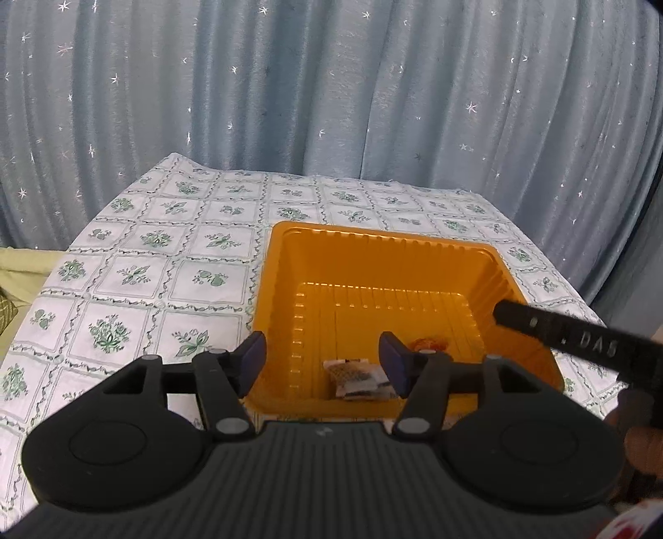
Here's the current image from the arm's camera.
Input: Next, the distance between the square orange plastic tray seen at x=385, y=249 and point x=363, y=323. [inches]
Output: 3.4 inches
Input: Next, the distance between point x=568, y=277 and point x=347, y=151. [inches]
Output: 44.4 inches
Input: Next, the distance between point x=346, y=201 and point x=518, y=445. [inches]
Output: 20.9 inches
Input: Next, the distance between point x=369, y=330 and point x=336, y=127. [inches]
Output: 18.1 inches
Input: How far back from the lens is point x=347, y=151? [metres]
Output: 0.640 metres
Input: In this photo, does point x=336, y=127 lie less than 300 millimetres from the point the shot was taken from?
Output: No
